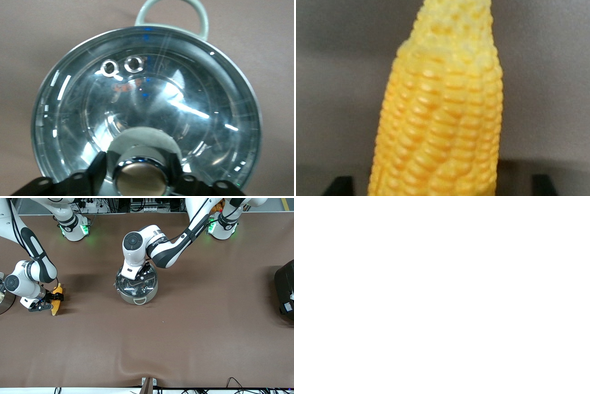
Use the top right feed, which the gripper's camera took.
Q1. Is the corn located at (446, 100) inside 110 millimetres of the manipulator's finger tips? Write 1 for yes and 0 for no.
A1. 1

